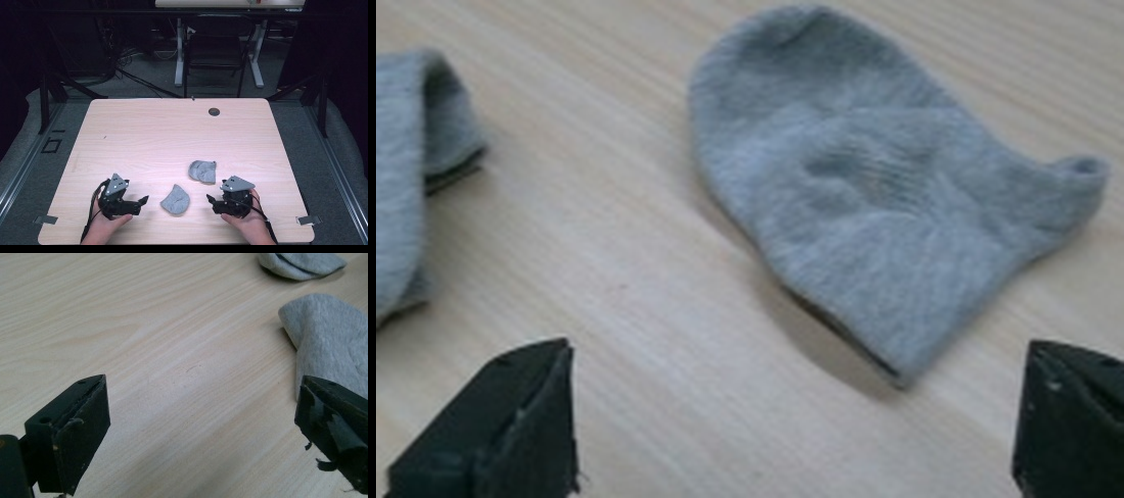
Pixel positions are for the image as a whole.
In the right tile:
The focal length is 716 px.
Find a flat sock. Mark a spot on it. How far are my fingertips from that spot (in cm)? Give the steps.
Where the fingertips would meet: pixel (789, 381), depth ≈ 11.2 cm
Flat sock: pixel (876, 178), depth ≈ 17.3 cm
Forward = object depth − fingertip depth = 17.3 − 11.2 = 6.1 cm
Right of the fingertips ≈ 2.6 cm
Down from the fingertips ≈ -4.6 cm
Distance = √(forward² + right² + down²) = √(6.1² + 2.6² + (-4.6)²) = 8.1 cm
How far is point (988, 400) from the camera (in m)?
0.16
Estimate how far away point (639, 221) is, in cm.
17.9
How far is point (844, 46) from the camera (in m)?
0.19
